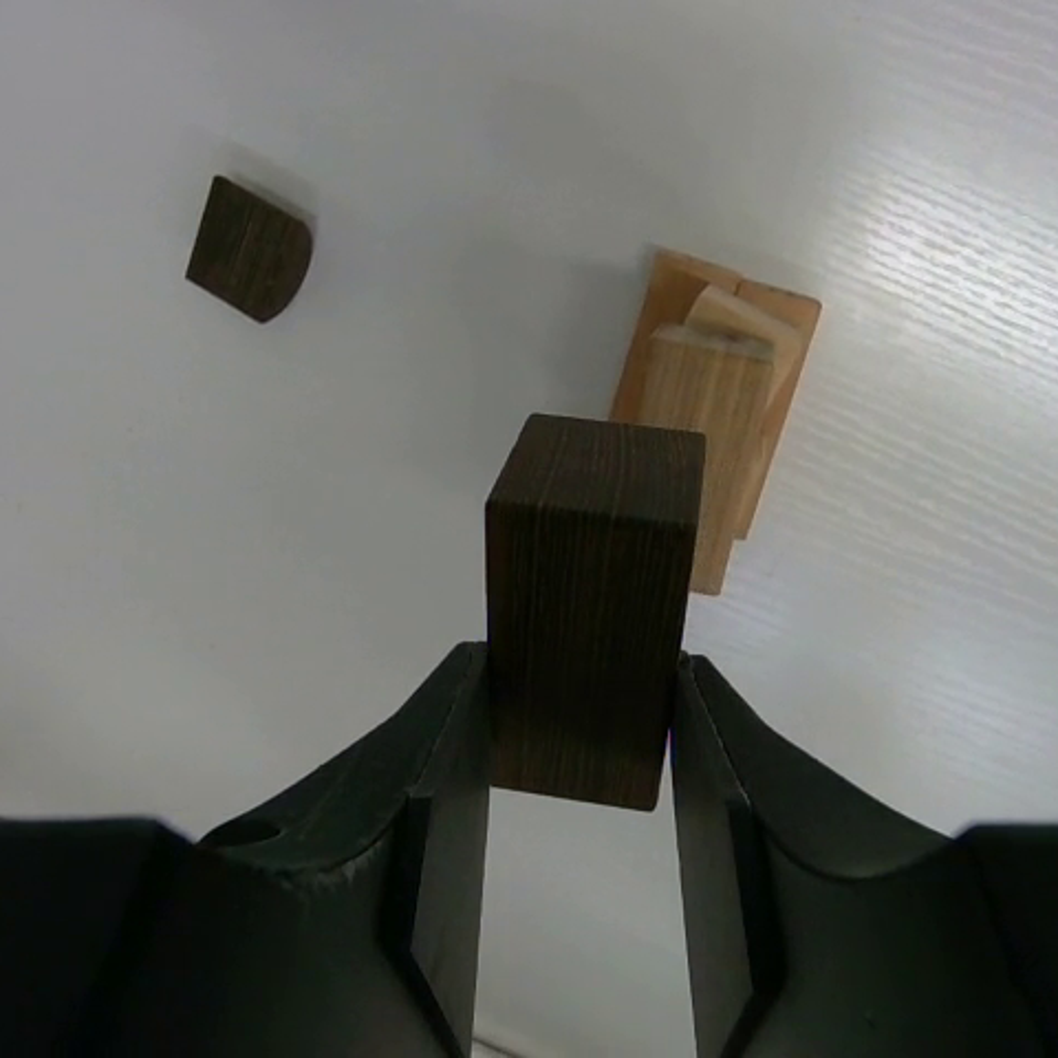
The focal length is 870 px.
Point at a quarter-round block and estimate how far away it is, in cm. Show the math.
Pixel: (252, 247)
Edges: (226, 303), (271, 200)
Apparent size = √((271 − 226)² + (303 − 200)²) = 112 px
Physical size ≈ 3.5 cm
Depth = focal length × physical size / apparent size = 870 × 3.5 / 112 = 27.2 cm
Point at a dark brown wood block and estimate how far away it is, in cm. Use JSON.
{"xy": [585, 598], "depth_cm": 12.6}
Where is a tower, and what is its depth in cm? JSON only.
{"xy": [724, 422], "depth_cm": 20.7}
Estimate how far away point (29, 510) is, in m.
0.337
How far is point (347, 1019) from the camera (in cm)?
6.4
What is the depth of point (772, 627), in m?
0.293
